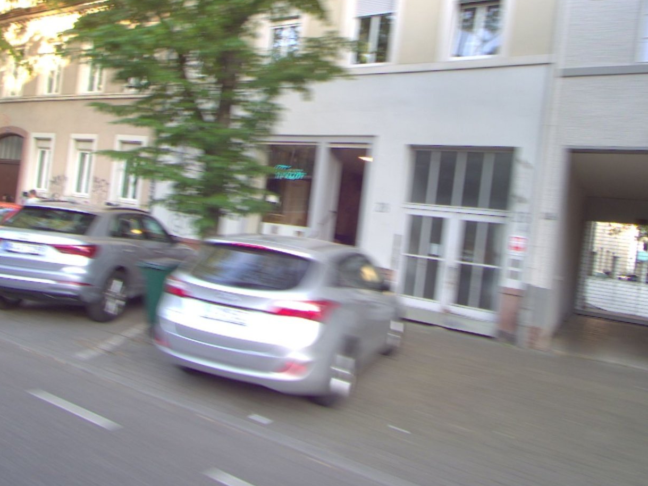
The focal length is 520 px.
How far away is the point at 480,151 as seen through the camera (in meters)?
10.2

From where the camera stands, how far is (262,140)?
21.8 ft

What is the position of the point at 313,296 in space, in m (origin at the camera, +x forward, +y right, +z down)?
(4.53, -0.09, 0.45)

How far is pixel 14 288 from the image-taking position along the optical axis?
650 cm

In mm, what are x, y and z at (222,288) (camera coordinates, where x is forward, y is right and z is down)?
(4504, -871, 379)

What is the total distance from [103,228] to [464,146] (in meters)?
6.71

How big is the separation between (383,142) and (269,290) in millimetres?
7158

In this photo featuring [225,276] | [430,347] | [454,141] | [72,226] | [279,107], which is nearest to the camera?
[225,276]

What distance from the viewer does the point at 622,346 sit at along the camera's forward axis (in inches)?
416

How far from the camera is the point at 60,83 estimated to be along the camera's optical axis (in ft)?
55.1

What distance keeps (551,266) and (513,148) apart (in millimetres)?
2211

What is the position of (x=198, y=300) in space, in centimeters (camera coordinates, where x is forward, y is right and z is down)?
(465, -112, 49)

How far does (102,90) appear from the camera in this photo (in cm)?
1569

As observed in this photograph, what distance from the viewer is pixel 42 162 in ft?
58.4

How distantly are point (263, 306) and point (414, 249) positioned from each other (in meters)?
8.12

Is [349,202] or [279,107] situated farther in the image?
[349,202]

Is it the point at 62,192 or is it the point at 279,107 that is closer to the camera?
the point at 279,107

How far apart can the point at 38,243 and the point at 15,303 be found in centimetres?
156

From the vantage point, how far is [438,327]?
34.2 ft

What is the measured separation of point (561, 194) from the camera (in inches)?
364

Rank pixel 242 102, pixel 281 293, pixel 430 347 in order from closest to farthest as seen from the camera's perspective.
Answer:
pixel 281 293 → pixel 242 102 → pixel 430 347

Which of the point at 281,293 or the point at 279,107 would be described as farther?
the point at 279,107

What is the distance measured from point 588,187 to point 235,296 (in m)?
12.0
